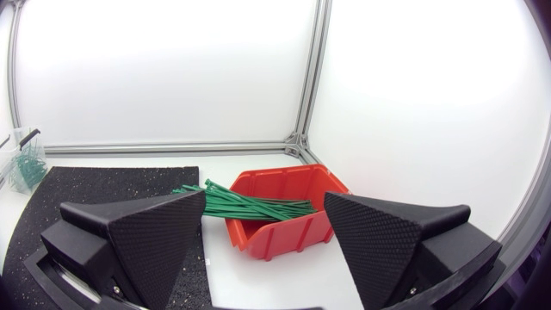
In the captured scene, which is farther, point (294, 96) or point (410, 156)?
point (294, 96)

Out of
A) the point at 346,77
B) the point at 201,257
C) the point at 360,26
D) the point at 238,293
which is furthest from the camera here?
the point at 346,77

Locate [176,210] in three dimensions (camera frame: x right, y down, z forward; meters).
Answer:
(-0.042, 0.031, 0.081)

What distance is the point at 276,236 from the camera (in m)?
0.29

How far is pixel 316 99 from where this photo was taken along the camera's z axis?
0.65 metres

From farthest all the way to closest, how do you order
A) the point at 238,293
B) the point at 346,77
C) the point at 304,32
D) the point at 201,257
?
the point at 304,32
the point at 346,77
the point at 201,257
the point at 238,293

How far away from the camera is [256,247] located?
0.971ft

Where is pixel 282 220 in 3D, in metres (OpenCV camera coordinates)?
(0.032, 0.154, 0.382)

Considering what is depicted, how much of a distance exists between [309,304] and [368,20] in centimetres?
63.8

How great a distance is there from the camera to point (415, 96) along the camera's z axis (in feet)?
0.97

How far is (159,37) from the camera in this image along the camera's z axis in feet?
1.50

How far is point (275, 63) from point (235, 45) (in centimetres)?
14.8

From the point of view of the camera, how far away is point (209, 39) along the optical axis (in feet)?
1.68

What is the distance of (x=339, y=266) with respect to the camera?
1.072 feet

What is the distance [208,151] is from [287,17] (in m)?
0.52

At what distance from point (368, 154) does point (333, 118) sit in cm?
17.5

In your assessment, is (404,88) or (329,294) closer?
(329,294)

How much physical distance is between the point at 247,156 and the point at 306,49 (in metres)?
0.43

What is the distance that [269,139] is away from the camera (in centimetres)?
74.2

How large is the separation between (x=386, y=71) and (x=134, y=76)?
698 millimetres

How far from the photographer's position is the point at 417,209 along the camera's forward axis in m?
0.05

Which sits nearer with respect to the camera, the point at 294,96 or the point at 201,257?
the point at 201,257

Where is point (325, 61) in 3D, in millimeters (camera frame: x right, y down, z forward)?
(192, -274, 580)
